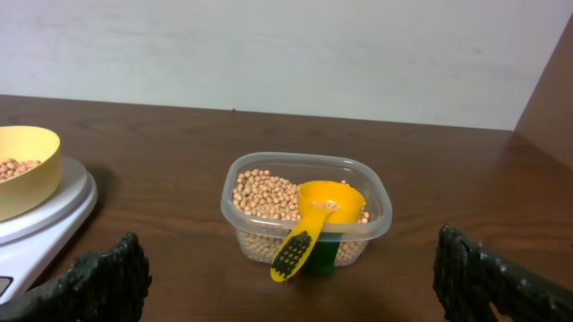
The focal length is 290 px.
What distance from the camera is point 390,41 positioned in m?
0.55

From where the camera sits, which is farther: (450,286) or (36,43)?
(36,43)

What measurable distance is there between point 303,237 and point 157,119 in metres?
0.43

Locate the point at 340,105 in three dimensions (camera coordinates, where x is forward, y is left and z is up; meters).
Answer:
(0.613, -0.120, 0.113)

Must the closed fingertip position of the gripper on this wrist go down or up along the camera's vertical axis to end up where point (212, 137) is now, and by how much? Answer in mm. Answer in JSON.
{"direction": "up", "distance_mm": 73}

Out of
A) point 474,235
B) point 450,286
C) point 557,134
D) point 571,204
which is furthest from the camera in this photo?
point 557,134

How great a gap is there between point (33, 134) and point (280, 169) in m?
0.27

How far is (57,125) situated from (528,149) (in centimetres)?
88.6

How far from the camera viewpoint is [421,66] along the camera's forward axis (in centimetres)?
57.9

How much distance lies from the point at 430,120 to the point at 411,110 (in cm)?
5.4

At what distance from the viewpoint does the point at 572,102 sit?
0.54m

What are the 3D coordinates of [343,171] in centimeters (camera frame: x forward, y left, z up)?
(33.0, -6.8, -1.4)

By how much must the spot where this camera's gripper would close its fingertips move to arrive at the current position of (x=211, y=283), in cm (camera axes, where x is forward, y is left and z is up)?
(17.0, 6.6, -7.9)

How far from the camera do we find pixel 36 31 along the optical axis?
518 millimetres

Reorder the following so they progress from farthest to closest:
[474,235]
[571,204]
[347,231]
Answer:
[571,204] → [474,235] → [347,231]

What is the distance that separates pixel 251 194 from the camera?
29.0cm

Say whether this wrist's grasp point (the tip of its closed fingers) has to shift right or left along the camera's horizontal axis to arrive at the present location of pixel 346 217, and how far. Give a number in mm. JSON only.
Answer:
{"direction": "right", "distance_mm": 57}

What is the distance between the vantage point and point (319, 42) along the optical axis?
54.8cm

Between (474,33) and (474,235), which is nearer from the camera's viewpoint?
(474,235)

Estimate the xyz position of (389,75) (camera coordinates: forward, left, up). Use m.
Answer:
(0.585, -0.214, 0.169)

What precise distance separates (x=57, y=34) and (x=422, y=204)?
67.5cm

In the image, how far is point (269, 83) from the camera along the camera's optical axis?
583 mm

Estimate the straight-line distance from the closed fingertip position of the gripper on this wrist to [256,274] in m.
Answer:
0.20

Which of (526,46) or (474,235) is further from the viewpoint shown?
(526,46)

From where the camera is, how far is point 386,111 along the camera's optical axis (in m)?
0.62

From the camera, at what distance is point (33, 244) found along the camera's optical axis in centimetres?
25.7

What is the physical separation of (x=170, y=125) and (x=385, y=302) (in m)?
0.44
